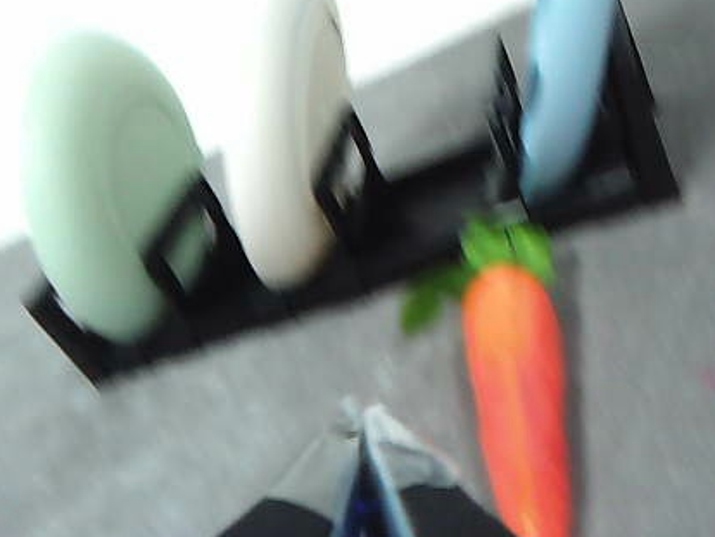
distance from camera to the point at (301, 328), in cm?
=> Maybe 47.5 cm.
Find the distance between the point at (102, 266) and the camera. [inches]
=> It's 17.9 in away.
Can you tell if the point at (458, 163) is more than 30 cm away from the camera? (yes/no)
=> yes
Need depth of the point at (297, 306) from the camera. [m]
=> It's about 0.477 m away.
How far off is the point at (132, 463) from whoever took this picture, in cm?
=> 44.8 cm, roughly.
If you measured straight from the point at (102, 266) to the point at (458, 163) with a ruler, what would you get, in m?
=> About 0.230 m, straight-line.
